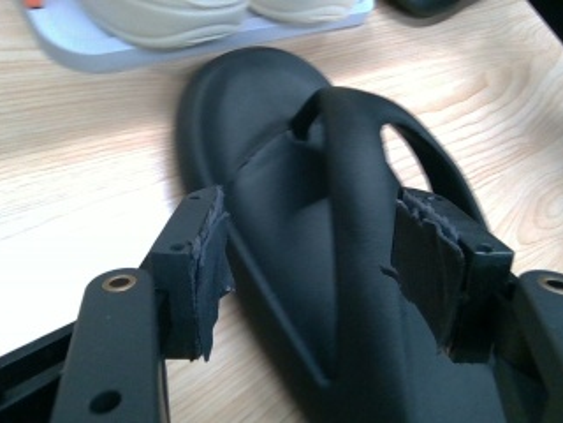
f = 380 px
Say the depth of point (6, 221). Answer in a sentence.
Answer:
I'd say 144 millimeters.
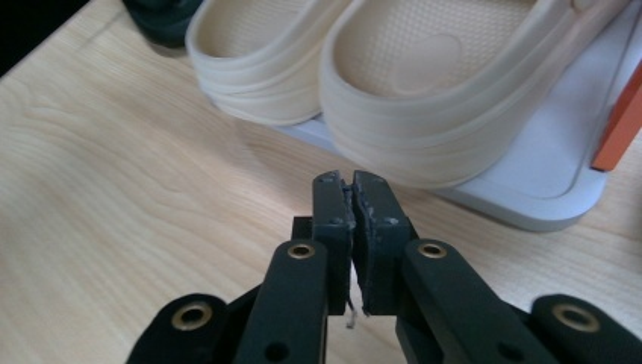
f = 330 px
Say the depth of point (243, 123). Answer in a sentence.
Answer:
I'd say 219 millimeters.
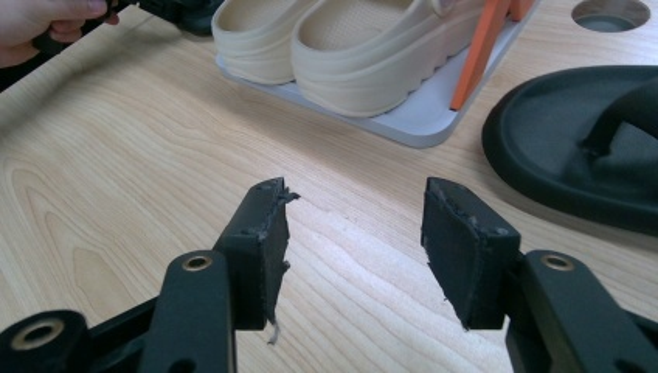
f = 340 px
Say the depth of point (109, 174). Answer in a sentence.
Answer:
I'd say 288 millimeters.
